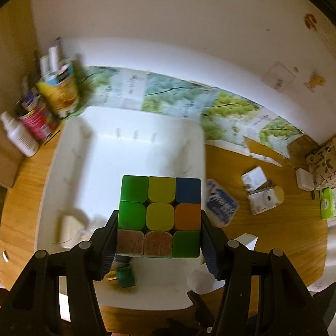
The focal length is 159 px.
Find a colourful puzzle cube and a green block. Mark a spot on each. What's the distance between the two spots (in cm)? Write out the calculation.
Colourful puzzle cube: at (160, 217), depth ≈ 9.5 cm
Green block: at (126, 276), depth ≈ 21.0 cm
Gap across the image ≈ 14.7 cm
Depth gap = 21.0 − 9.5 = 11.5 cm
Distance = √(gap across the image² + depth gap²) = √(14.7² + 11.5²) = 18.7 cm
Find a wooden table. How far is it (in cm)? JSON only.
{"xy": [273, 233], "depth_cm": 31.6}
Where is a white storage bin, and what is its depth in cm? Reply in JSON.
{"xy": [110, 155], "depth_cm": 31.5}
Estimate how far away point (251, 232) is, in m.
0.309
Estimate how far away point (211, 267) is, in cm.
7.2
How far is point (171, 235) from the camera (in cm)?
9.3
